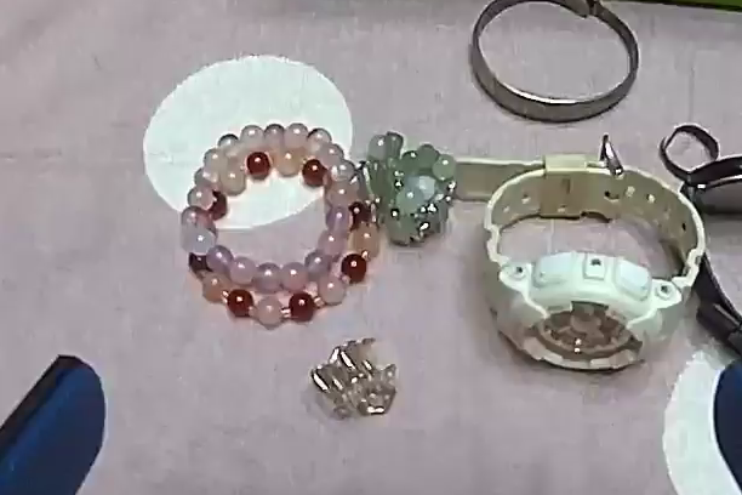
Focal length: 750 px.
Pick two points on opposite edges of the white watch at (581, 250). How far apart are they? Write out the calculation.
True span ≈ 6.2 cm
Opposite edges: (581, 155), (581, 369)
Span in the image = 369 - 155 = 214 px
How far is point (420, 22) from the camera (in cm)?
27.5
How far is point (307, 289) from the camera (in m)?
0.22
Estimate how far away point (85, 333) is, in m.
0.21
